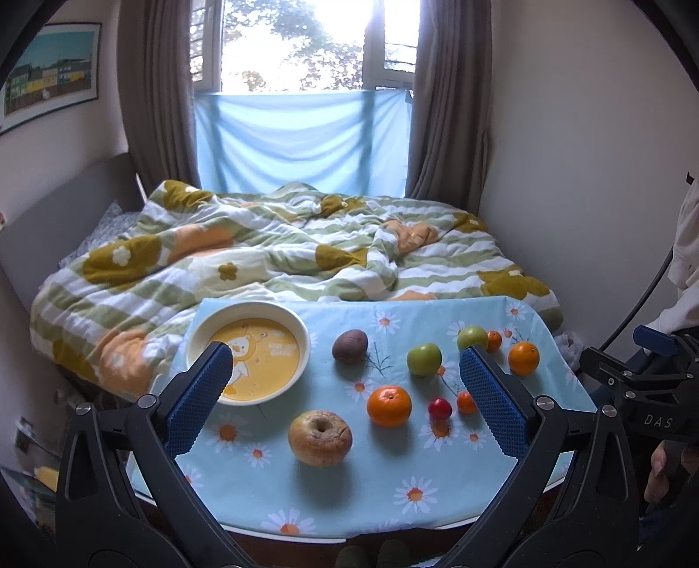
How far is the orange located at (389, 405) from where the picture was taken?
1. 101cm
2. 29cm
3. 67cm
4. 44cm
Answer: 2
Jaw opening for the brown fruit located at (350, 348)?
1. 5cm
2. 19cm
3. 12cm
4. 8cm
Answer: 1
